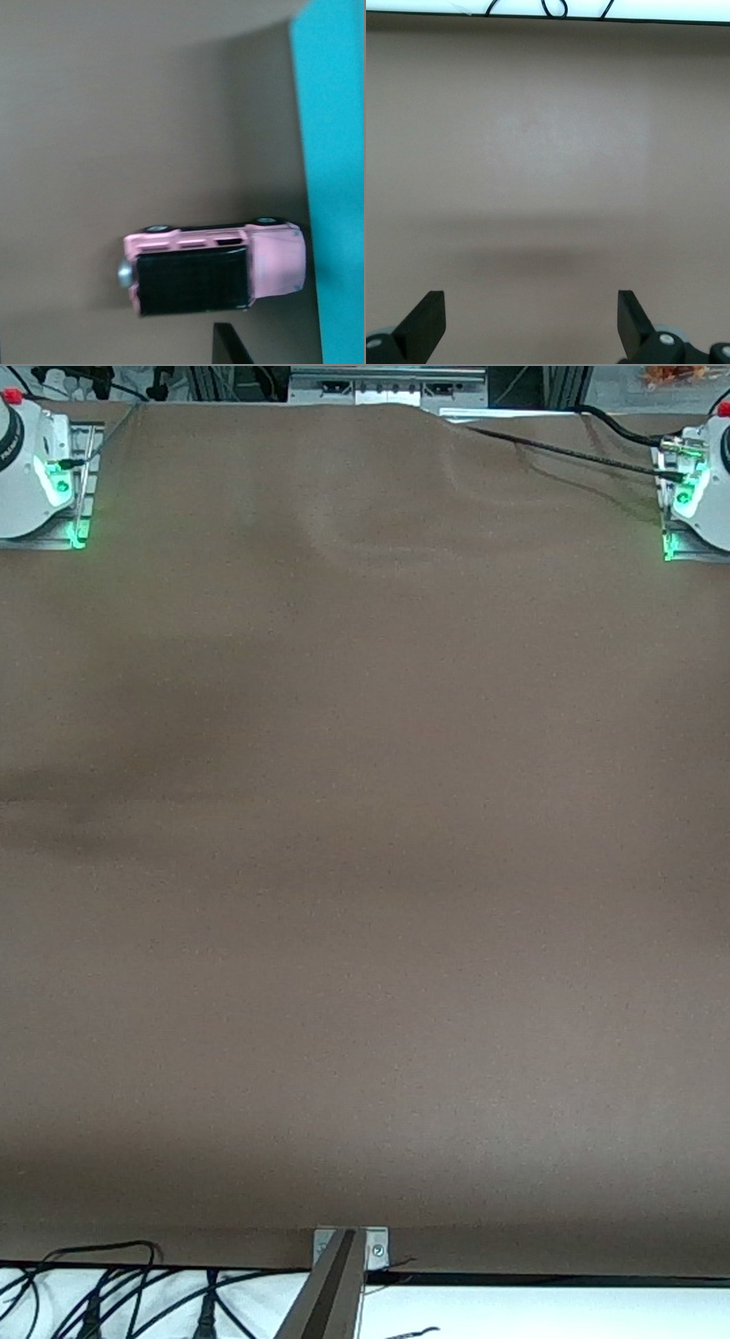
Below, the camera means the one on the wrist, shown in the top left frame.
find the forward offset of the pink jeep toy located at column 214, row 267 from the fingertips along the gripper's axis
2.8 centimeters
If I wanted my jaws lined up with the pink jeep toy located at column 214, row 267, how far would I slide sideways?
right 5.3 centimeters
